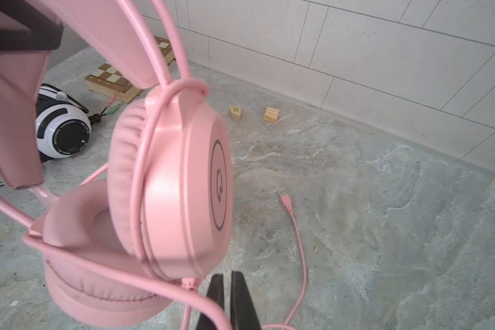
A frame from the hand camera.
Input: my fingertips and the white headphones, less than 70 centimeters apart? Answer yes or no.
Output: yes
